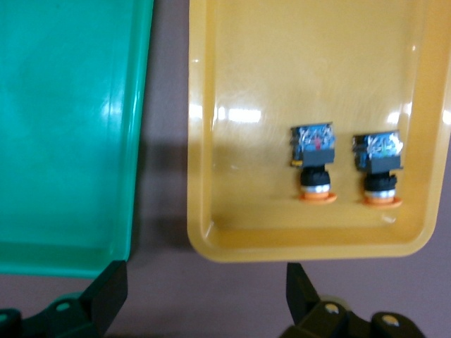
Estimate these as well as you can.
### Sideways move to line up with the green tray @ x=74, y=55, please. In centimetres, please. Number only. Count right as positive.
-12.9

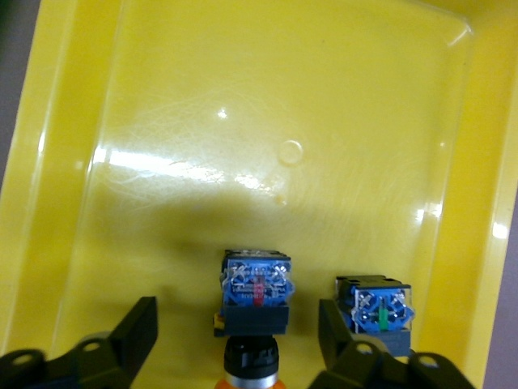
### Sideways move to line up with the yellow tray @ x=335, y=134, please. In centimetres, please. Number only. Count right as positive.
+5.7

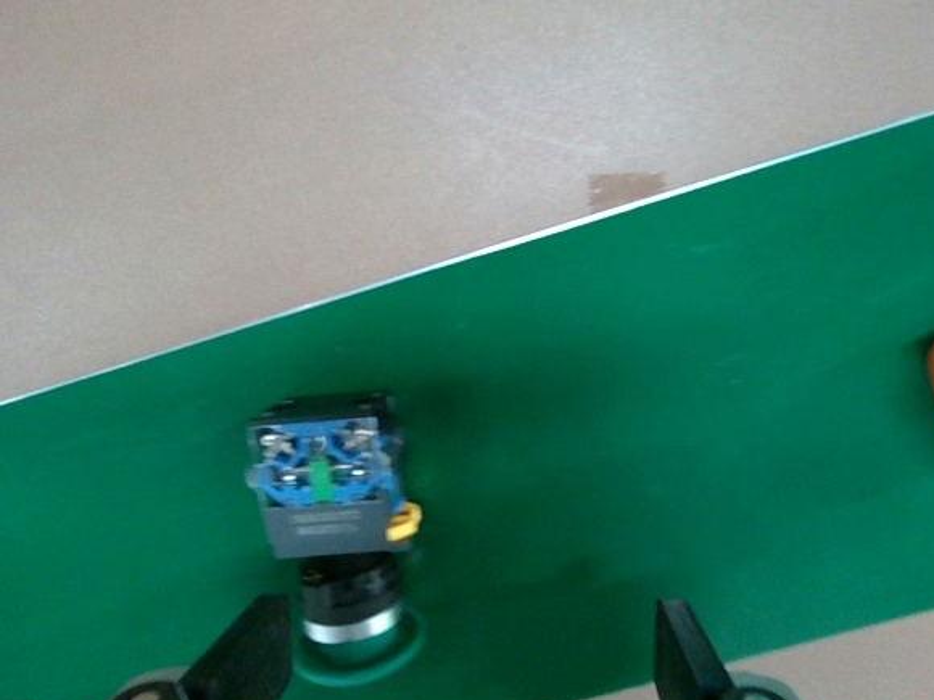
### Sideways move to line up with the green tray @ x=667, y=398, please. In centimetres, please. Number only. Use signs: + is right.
+5.5

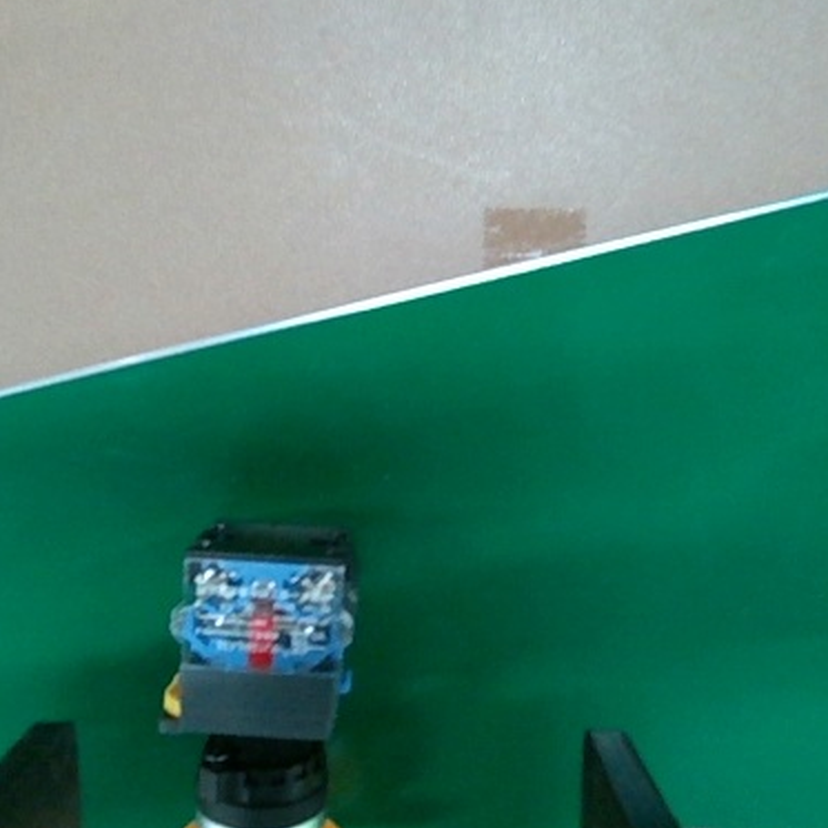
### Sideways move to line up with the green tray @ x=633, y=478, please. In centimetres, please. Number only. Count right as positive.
+6.4

